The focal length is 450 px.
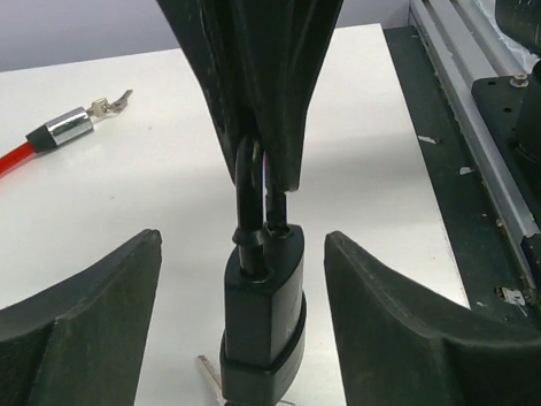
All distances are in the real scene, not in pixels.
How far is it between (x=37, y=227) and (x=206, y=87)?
11.19 inches

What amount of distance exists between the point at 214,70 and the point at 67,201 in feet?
0.955

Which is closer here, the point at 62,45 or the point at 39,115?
the point at 39,115

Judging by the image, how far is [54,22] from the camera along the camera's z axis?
57.6cm

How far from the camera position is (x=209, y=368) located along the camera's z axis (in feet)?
0.811

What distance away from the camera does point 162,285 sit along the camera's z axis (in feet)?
0.960

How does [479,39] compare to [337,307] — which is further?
[479,39]

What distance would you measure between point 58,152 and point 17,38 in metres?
0.290

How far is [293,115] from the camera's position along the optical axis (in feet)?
0.460

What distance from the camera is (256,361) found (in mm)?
151

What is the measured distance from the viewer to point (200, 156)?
383mm

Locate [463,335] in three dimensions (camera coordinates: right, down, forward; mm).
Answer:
(29, 20, 69)

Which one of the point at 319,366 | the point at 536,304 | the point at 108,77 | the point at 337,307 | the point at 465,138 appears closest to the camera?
the point at 337,307

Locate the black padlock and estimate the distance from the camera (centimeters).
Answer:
[261,332], 14.5 centimeters

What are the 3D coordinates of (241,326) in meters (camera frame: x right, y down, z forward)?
(-0.009, 0.040, 0.146)

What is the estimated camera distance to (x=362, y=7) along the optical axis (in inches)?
21.75

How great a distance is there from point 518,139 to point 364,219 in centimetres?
12.2

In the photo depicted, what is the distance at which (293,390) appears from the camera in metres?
0.234
